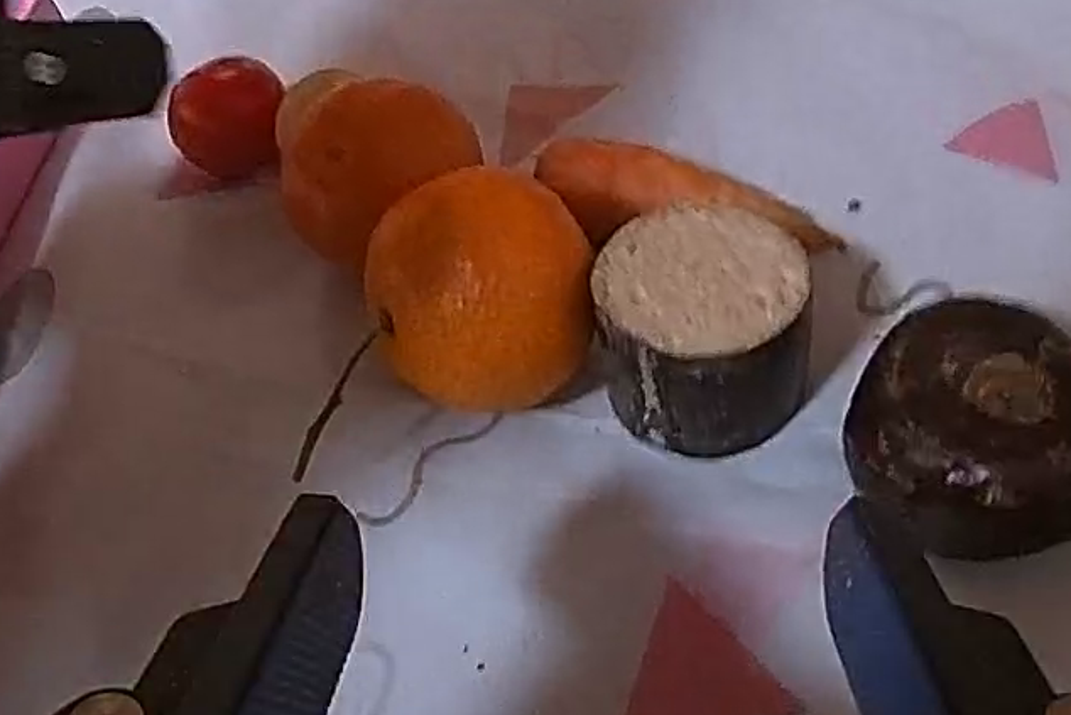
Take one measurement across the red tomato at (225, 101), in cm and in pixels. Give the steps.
Real span ~ 2.8 cm
Edges: (216, 175), (231, 56)
Apparent span = sqrt((231 - 216)**2 + (175 - 56)**2) = 120 px
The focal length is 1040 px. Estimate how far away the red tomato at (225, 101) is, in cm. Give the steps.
Distance from the camera = focal length * real span / apparent span = 1040 * 2.8 / 120 = 24.3 cm
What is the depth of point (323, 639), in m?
0.100
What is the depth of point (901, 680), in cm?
8.8
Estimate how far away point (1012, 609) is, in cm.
13.7
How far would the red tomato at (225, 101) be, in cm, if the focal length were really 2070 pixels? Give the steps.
Distance from the camera = focal length * real span / apparent span = 2070 * 2.8 / 120 = 48.3 cm
